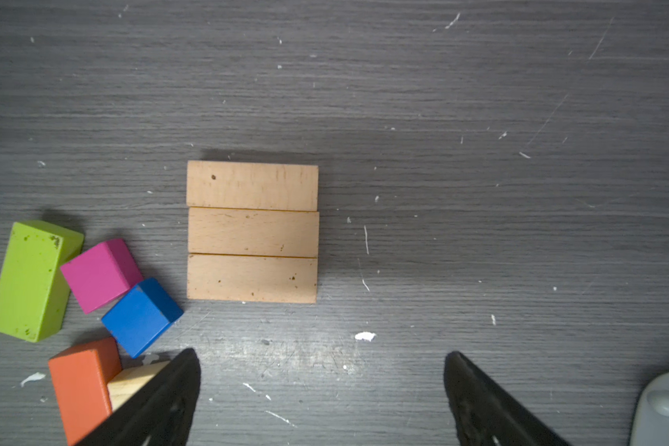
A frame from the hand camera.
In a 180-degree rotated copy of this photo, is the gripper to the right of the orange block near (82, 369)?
no
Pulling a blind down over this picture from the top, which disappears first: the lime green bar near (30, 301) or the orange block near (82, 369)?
the lime green bar
